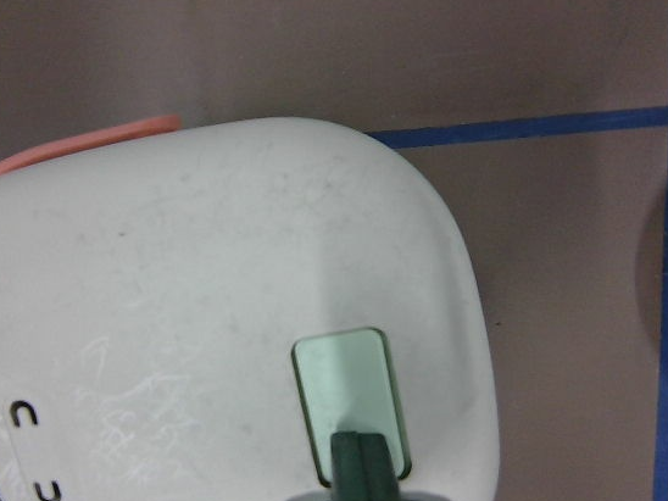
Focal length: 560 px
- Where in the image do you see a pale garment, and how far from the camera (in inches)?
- There isn't a pale garment in this view.
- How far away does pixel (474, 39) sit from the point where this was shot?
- That's 12 in.
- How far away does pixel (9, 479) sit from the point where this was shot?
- Roughly 6 in.
